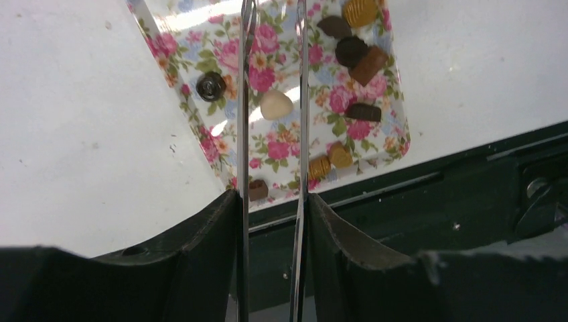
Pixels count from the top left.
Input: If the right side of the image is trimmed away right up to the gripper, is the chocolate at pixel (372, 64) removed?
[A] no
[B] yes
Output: [B]
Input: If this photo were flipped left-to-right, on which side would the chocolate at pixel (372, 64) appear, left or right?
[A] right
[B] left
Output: [B]
